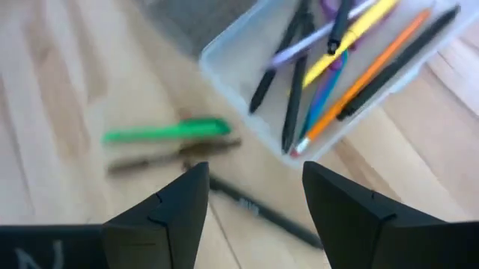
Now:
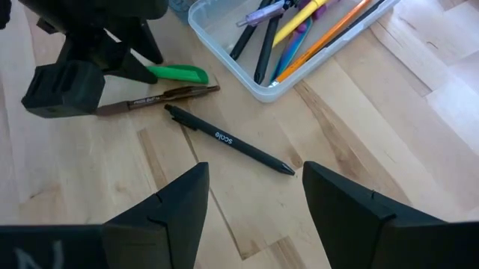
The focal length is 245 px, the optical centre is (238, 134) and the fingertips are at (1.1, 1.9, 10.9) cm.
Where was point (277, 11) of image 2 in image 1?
[305, 49]
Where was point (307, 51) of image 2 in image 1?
[343, 96]
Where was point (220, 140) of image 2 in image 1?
[245, 208]
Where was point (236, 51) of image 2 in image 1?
[257, 98]
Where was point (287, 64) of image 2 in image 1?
[318, 115]
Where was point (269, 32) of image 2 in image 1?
[297, 74]
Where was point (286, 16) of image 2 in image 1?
[316, 51]
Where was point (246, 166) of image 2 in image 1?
[273, 234]
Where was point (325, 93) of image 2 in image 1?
[366, 148]
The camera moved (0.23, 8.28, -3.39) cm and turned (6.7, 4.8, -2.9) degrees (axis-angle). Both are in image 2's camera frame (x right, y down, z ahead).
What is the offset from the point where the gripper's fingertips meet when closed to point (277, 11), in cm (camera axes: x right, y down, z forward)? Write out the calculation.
Same point in image 1: (305, 49)
Lens distortion: small
Without the rotation = (305, 49) rotated by (-6.7, -4.8, 2.9) degrees = (285, 84)
Parallax in y = 84 - 11 = 73 px
Pixels from centre = 84 - 134 = -50 px
Depth = (focal length * move down - pixels from centre * move ahead) / parallax = (245 * 8.28 - (-50) * (-3.39)) / 73 = (2028.6 - 169.5) / 73 = 1859.1 / 73 = 25.5 cm
Right of the camera = (x - centre x) * depth / focal length = (277 - 238) * 25.5 / 245 = 4.1 cm
Down from the camera = (y - centre y) * depth / focal length = (11 - 134) * 25.5 / 245 = -12.8 cm
From the fingertips = (right, down, depth) - fingertips = (4.1, -12.8, 25.5) - (1.1, 1.9, 10.9) = (3.0, -14.7, 14.6) cm
Between the fingers? no
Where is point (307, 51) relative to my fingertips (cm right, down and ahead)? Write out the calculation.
Same point in image 1: (343, 96)
Lens distortion: small
Without the rotation = (343, 96) rotated by (-6.7, -4.8, 2.9) degrees = (320, 130)
Parallax in y = 130 - 51 = 79 px
Pixels from centre = 130 - 134 = -4 px
Depth = (focal length * move down - pixels from centre * move ahead) / parallax = (245 * 8.28 - (-4) * (-3.39)) / 79 = (2028.6 - 13.56) / 79 = 2015.04 / 79 = 25.5 cm
Right of the camera = (x - centre x) * depth / focal length = (307 - 238) * 25.5 / 245 = 7.2 cm
Down from the camera = (y - centre y) * depth / focal length = (51 - 134) * 25.5 / 245 = -8.6 cm
From the fingertips = (right, down, depth) - fingertips = (7.2, -8.6, 25.5) - (1.1, 1.9, 10.9) = (6.1, -10.5, 14.6) cm
Between the fingers? no
